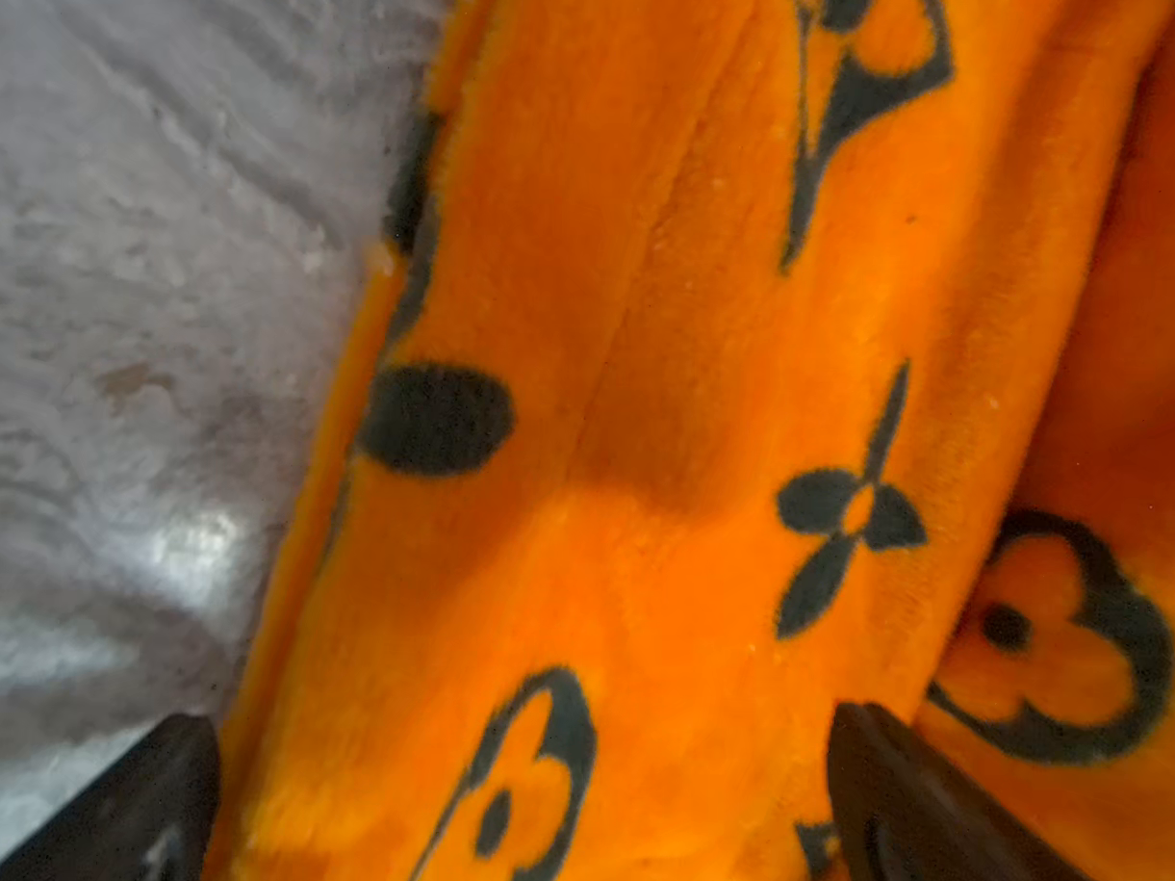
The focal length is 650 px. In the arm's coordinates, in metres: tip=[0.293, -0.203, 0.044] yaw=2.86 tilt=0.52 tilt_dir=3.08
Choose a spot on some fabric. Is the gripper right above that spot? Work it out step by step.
Fabric: at (811, 35)
Where the gripper would land: (490, 651)
Offset right in the picture ≈ 0.056 m
Offset up in the picture ≈ 0.089 m
Picture right, in the arm's axes = (cos(yaw), sin(yaw)) = (cos(2.86), sin(2.86)) = (-0.961, 0.278)
Picture up, in the arm's axes = (-sin(yaw), cos(yaw)) = (-0.278, -0.961)
Move = offset right · picture right + offset up · picture up = 0.056 · (-0.961, 0.278) + 0.089 · (-0.278, -0.961) = (-0.079, -0.070) m
Goal = tip + move = (0.293, -0.203) + (-0.079, -0.070) = (0.214, -0.273) m
Length of the move = √((-0.079)² + (-0.070)²) = 0.106 m
Lined up (within 0.02 m)? 0.106 ≥ 0.02, so no
